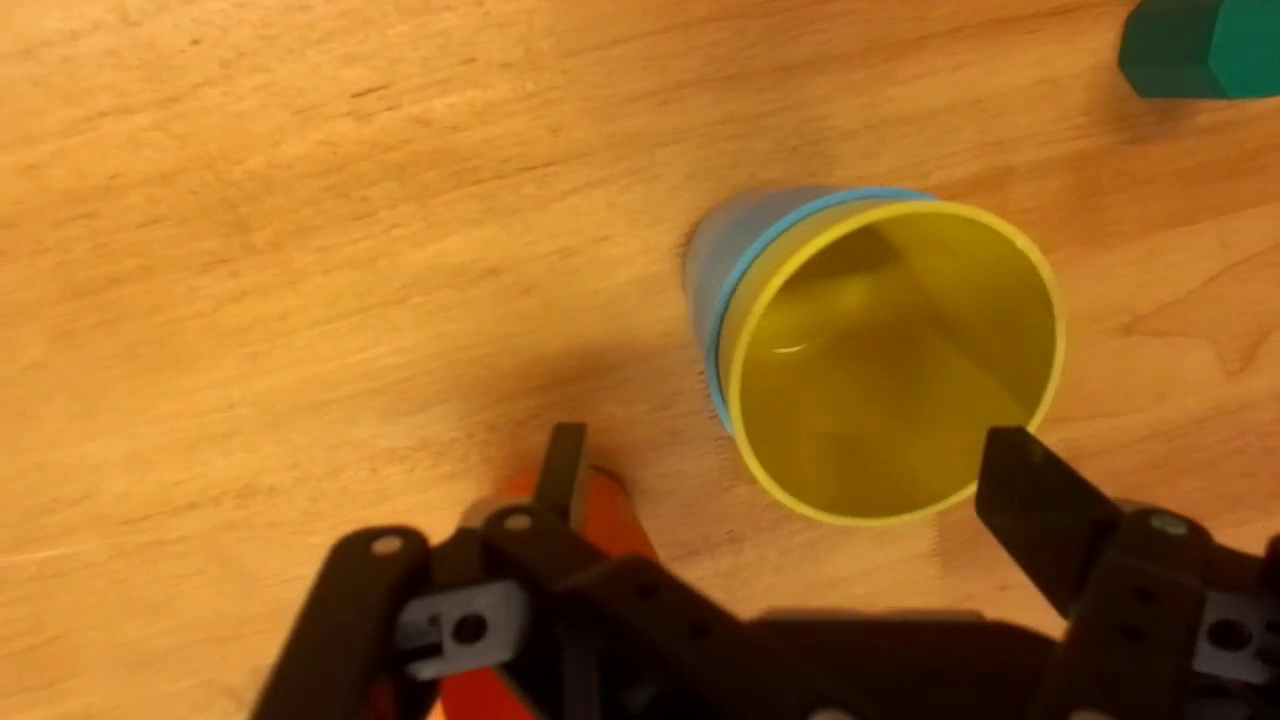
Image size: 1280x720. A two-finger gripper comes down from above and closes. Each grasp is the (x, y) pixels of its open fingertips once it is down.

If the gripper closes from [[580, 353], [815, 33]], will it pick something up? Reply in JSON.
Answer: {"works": false, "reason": "slips"}

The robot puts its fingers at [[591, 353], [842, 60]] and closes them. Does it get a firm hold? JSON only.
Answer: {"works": false, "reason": "slips"}

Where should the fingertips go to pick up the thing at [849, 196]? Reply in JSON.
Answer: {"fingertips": [[706, 419], [920, 174]]}

